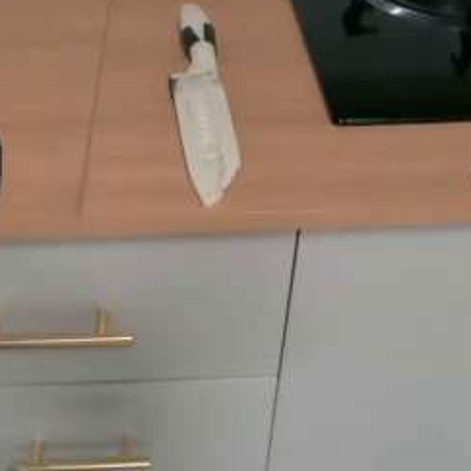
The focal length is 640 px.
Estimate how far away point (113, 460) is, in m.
0.70
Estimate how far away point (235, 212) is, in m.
0.43
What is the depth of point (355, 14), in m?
0.61
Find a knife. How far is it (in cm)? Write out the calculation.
Location: (202, 130)
Edges: (175, 110), (226, 99)
Span in the image = √((226 − 175)² + (110 − 99)²) = 52 px
True span ≈ 4.0 cm
Depth = focal length × true span ÷ span in the image = 640 × 4.0 ÷ 52 = 49.2 cm
